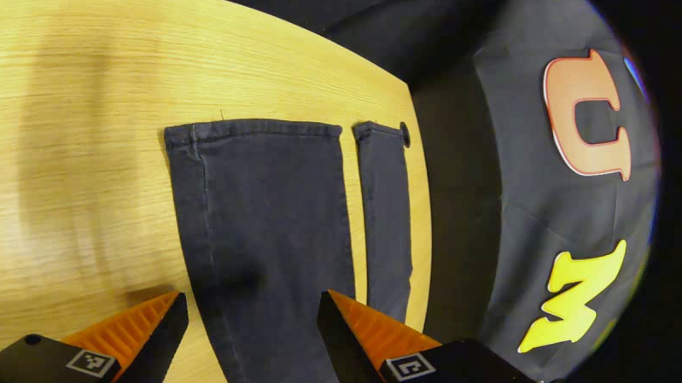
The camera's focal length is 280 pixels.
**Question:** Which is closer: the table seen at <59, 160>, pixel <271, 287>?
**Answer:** The table seen at <59, 160>

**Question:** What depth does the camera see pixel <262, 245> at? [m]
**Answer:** 0.194 m

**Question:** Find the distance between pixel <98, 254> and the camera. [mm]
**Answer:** 96 mm

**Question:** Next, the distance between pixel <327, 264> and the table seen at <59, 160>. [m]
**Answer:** 0.247 m

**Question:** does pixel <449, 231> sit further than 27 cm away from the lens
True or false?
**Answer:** True

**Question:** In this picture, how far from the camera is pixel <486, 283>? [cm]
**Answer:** 57.2 cm

